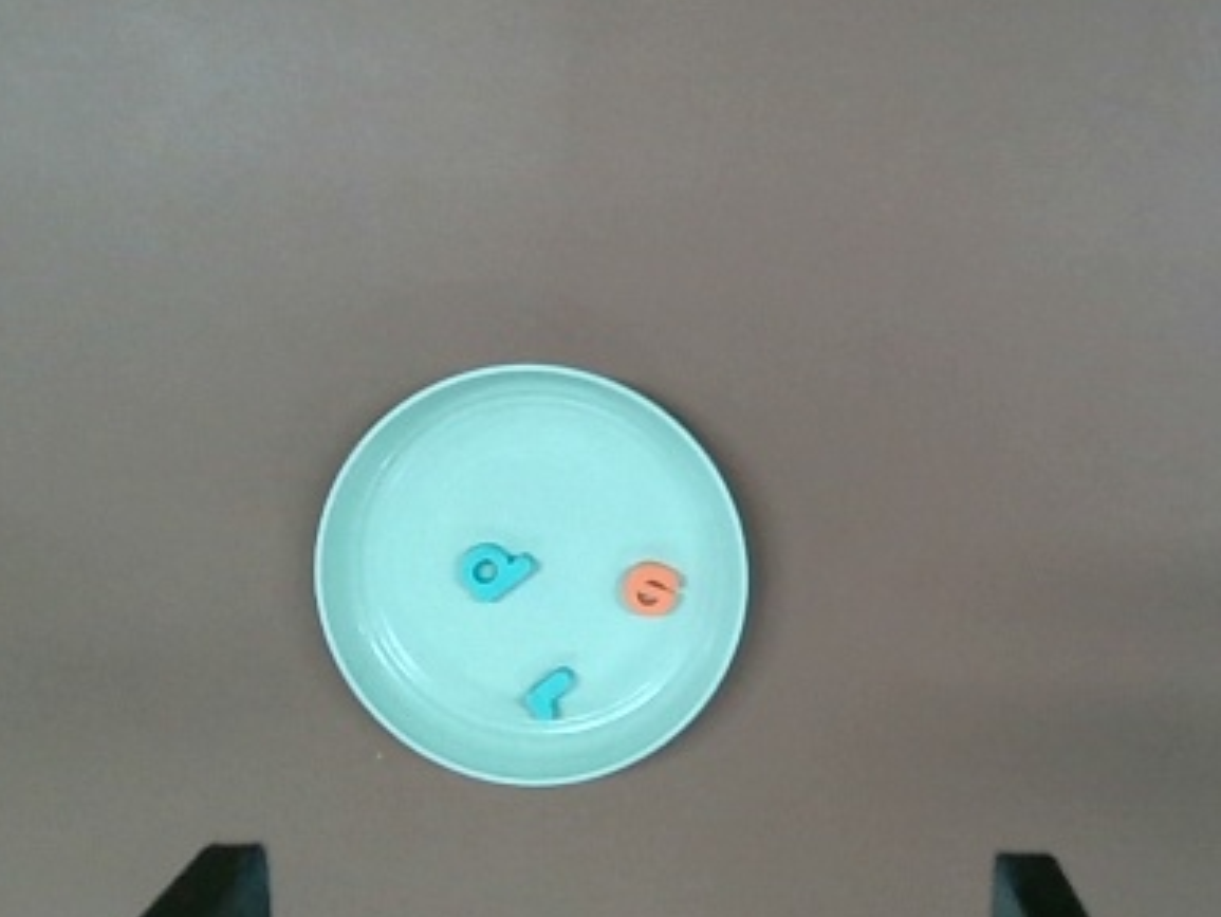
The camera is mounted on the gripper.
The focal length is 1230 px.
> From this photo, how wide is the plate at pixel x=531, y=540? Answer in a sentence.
I'd put it at 198 mm.
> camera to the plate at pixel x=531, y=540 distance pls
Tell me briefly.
Approximately 580 mm.
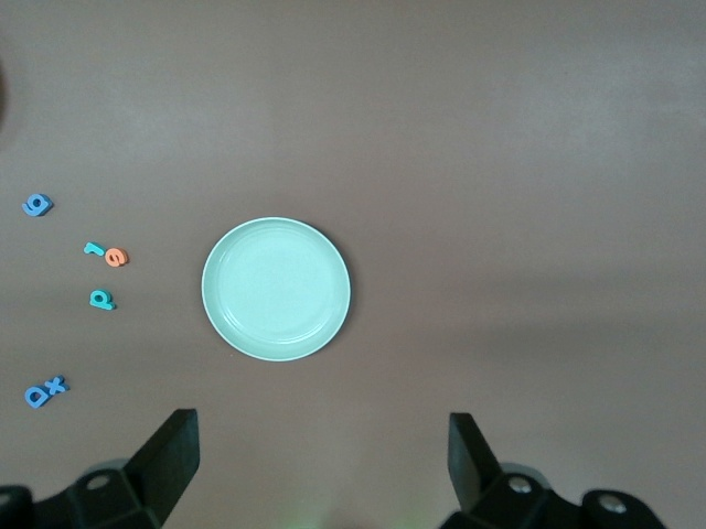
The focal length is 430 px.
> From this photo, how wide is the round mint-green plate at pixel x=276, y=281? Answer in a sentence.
I'd put it at 198 mm.
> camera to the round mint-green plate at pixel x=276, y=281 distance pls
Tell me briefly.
Approximately 588 mm.
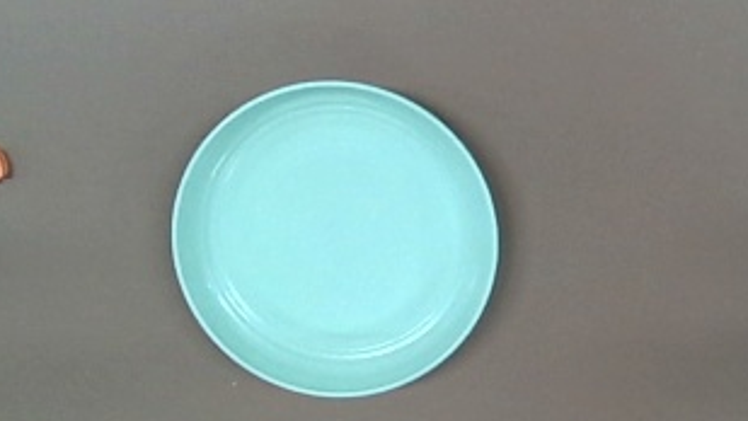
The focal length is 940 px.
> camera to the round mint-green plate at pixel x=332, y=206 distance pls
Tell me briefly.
Approximately 586 mm.
